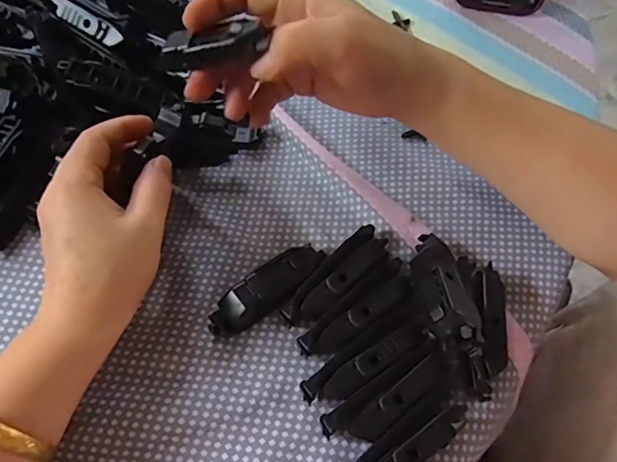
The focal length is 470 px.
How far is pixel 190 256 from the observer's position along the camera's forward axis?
0.29 m

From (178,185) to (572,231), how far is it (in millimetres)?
250

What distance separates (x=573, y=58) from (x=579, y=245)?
19.0 cm

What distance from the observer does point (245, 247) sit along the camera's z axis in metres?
0.30

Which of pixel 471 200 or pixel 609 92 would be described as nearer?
pixel 471 200

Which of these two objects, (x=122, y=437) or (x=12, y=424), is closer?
(x=12, y=424)

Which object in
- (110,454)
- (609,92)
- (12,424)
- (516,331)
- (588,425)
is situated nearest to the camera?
(12,424)

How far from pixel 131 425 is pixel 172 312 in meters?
0.06

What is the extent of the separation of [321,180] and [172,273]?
116 millimetres

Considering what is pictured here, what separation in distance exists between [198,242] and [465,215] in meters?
0.18

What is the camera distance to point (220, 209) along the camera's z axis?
31.1cm

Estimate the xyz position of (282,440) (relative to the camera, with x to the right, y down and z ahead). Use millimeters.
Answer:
(-14, 111, 250)

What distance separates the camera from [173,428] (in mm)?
246

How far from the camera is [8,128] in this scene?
0.988 feet

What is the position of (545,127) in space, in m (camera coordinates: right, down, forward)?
(0.137, -0.060, 0.271)

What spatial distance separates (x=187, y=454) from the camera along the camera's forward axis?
0.803 ft

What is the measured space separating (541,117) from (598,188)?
51 mm

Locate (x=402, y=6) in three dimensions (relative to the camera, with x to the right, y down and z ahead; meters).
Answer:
(0.082, -0.194, 0.406)

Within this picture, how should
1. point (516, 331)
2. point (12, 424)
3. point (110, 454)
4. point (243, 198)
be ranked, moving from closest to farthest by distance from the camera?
point (12, 424)
point (110, 454)
point (516, 331)
point (243, 198)

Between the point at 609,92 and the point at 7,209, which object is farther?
the point at 609,92

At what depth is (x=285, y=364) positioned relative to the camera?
0.873ft

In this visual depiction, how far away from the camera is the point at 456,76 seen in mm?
261

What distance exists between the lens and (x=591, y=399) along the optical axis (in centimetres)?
37.6
